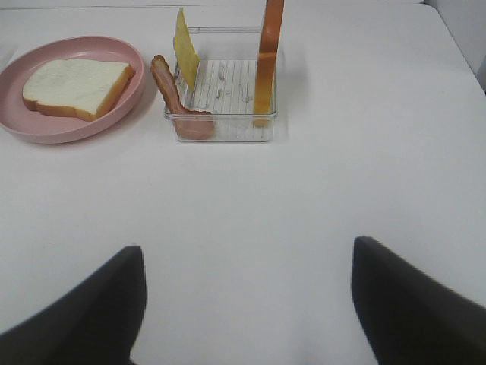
Determine whether the bread located at (83,89) is narrower than 7 in.
yep

What distance is the bread located at (83,89) from the camera at?
The bread located at (83,89) lies at roughly 19.7 in from the camera.

If I'm looking through this camera, how far away is the pink plate located at (34,127)?
The distance from the camera to the pink plate located at (34,127) is 19.2 in.

